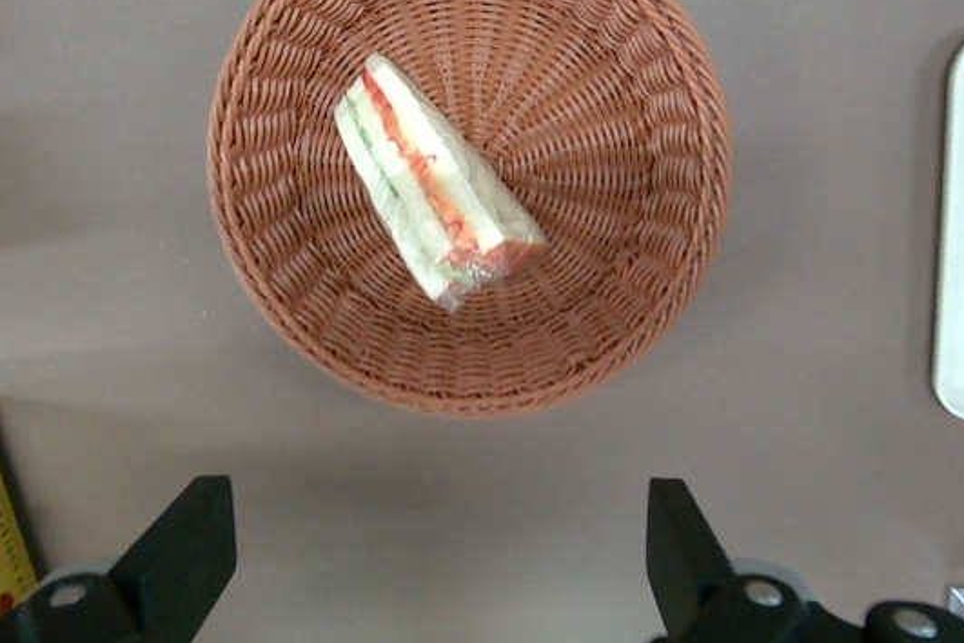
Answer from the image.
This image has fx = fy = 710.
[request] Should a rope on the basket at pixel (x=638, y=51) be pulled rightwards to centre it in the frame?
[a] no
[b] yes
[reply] [a] no
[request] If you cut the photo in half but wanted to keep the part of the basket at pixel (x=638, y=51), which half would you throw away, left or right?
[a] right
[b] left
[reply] [b] left
